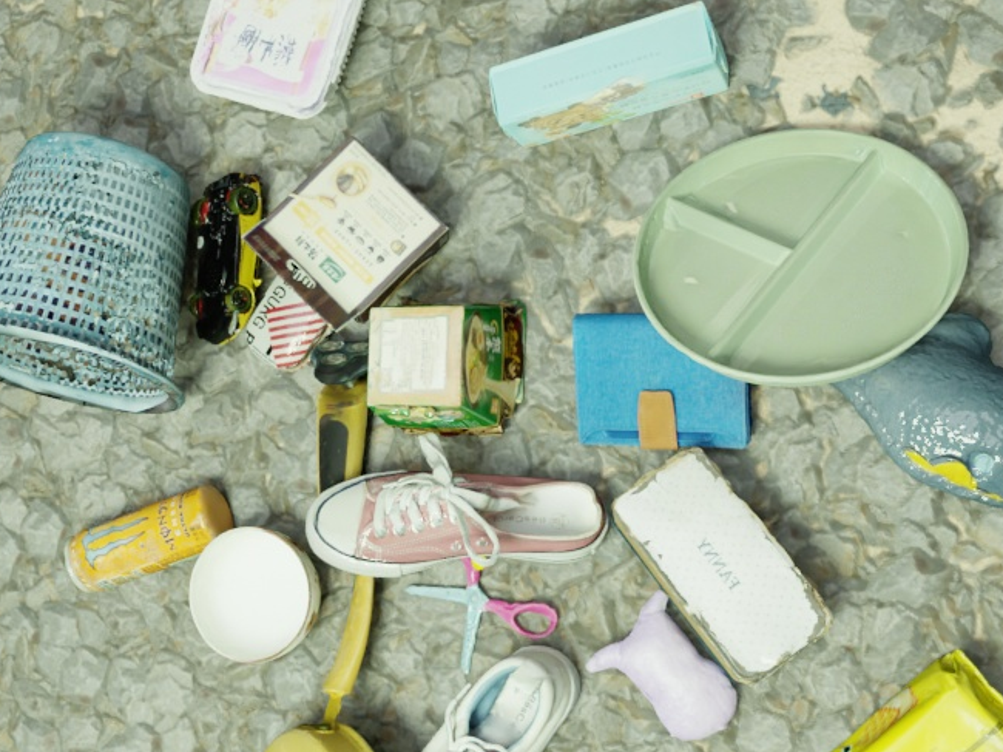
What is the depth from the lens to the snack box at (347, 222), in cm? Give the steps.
Edge pixels: (291, 287), (403, 184)
Physical size across the view ≈ 12.4 cm
Size in pixels = √((403 - 291)² + (287 - 184)²) = 152 px
Focal length ≈ 1420 px
Distance = focal length · physical size / size in pixels = 1420 · 12.4 / 152 = 115.8 cm
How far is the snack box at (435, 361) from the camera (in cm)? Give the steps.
Edge pixels: (367, 368), (524, 368)
Physical size across the view ≈ 12.5 cm
Size in pixels = 524 - 367 = 157 px
Distance = focal length · physical size / size in pixels = 1420 · 12.5 / 157 = 113.1 cm
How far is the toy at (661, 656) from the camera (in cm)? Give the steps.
Edge pixels: (630, 631), (725, 728)
Physical size across the view ≈ 10.3 cm
Size in pixels = √((725 - 630)² + (728 - 631)²) = 136 px
Distance = focal length · physical size / size in pixels = 1420 · 10.3 / 136 = 107.5 cm
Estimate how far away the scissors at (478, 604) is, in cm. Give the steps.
Edge pixels: (460, 662), (558, 614)
Physical size across the view ≈ 8.9 cm
Size in pixels = √((558 - 460)² + (662 - 614)²) = 109 px
Distance = focal length · physical size / size in pixels = 1420 · 8.9 / 109 = 115.9 cm
